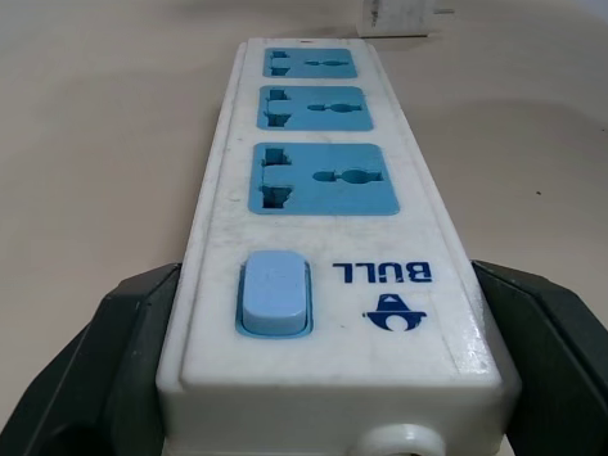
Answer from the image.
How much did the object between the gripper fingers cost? The photo can't tell me its price.
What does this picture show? A white power strip with blue sockets and a blue switch lies on a pale surface, with dark gripper fingers on either side of its near end.
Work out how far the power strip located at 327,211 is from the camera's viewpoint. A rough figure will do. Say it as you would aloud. four inches
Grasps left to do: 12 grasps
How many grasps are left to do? 12 grasps
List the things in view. Power strip, two dark gripper fingers, white object in the background, pale surface
